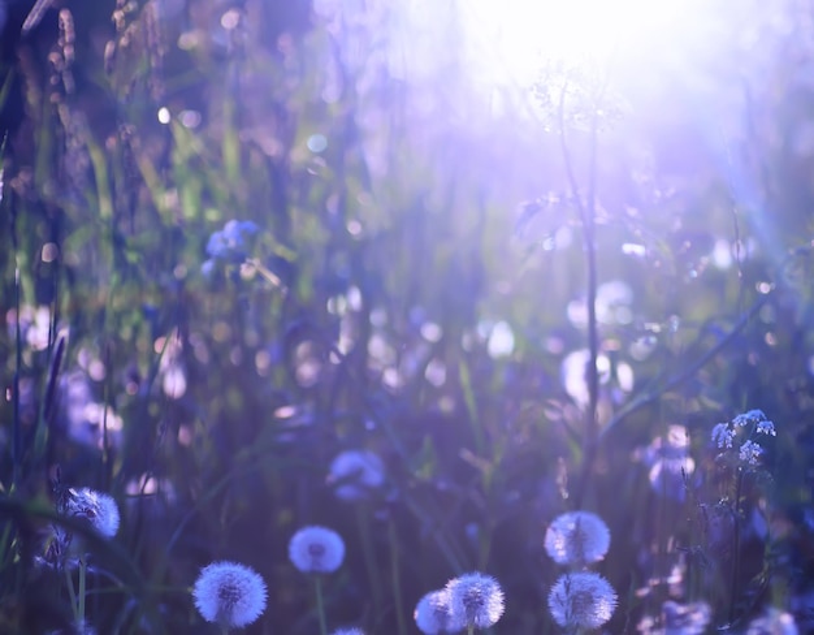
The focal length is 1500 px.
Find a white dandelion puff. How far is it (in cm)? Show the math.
Position in the image: (229, 594)
Endpoints: (195, 584), (264, 603)
Size in the image = sqrt((264 - 195)^2 + (603 - 584)^2) = 72 px
Real size: about 4.3 cm
Depth = focal length * real size / size in the image = 1500 * 4.3 / 72 = 89.6 cm
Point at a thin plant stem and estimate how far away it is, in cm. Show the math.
Position in the image: (590, 284)
Endpoints: (567, 85), (579, 506)
Size in the image = sqrt((579 - 567)^2 + (506 - 85)^2) = 421 px
Real size: about 30.2 cm
Depth = focal length * real size / size in the image = 1500 * 30.2 / 421 = 107.6 cm
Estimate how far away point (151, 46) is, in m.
1.149
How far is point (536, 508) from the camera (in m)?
1.188
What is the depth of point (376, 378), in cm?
129.1
